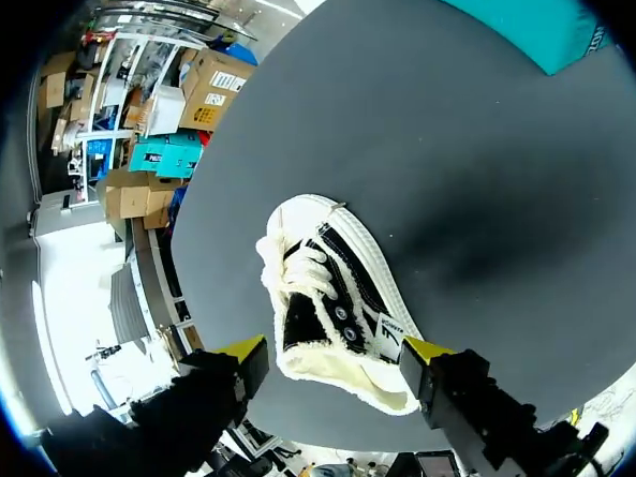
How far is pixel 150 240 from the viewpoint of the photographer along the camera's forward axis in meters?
1.600

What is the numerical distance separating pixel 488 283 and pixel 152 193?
1.938 metres

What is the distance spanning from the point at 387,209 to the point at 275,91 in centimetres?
25.9

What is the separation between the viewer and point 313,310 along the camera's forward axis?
16.4 cm

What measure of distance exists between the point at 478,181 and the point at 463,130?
0.165 ft

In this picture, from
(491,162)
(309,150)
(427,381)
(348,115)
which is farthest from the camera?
(309,150)

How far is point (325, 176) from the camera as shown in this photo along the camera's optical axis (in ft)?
0.832

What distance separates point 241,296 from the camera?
0.390 metres

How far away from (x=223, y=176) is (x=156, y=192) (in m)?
1.496

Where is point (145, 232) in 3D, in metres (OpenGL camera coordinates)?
(-1.539, 0.085, -1.574)

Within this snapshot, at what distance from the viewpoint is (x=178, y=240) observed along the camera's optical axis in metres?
0.597

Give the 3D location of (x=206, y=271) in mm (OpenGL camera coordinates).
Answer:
(-263, -74, -480)

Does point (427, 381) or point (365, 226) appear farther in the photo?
point (365, 226)

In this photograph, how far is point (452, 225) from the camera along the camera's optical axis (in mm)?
175

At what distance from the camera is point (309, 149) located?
0.869 feet

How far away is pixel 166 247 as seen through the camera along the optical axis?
1726 millimetres

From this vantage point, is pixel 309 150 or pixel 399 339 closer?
pixel 399 339

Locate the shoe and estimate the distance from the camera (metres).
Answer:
(331, 291), 0.172 metres
